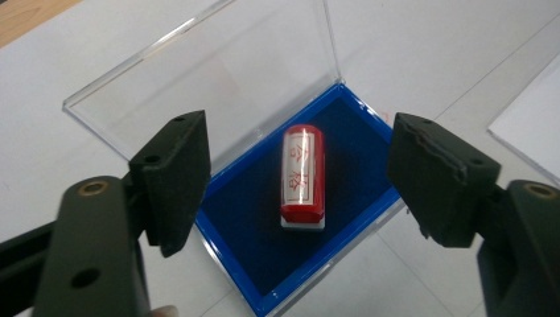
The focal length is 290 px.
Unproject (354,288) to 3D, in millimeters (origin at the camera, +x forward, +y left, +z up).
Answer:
(166, -43, -76)

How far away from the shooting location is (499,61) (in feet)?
0.685

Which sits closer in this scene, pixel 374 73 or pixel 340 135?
pixel 340 135

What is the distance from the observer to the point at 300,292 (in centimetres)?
16.8

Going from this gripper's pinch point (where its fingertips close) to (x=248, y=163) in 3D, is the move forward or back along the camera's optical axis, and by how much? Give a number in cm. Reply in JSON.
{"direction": "forward", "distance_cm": 7.6}

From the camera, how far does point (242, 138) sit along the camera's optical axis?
0.206 meters

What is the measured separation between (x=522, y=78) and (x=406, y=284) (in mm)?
168

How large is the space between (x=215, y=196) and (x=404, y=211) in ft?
0.388

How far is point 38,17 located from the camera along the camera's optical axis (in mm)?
301

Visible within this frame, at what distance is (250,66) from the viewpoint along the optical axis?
8.48 inches

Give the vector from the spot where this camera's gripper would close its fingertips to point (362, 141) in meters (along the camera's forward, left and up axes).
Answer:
(0.074, -0.048, 0.006)

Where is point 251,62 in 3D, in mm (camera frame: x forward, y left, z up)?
(214, 21, 72)

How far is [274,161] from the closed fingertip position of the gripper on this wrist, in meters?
0.076

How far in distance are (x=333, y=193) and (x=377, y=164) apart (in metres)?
0.033

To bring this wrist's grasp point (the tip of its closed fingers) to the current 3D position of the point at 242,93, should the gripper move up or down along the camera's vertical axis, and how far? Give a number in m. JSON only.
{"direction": "up", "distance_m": 0.045}

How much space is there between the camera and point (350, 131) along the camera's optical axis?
0.608 ft

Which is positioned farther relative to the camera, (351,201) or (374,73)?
(374,73)

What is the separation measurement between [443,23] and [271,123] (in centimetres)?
16.0

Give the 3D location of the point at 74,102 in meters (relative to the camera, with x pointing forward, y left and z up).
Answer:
(0.121, 0.087, 0.024)

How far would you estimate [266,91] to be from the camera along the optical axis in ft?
0.713

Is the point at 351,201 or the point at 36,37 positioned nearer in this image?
the point at 351,201

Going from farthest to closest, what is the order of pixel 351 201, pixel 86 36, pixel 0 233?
pixel 86 36
pixel 0 233
pixel 351 201

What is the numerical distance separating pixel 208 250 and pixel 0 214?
155 millimetres

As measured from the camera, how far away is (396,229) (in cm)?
17.5

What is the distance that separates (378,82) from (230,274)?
0.546 ft

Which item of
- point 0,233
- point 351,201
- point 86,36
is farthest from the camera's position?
point 86,36

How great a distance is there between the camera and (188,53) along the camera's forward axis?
17.9 cm
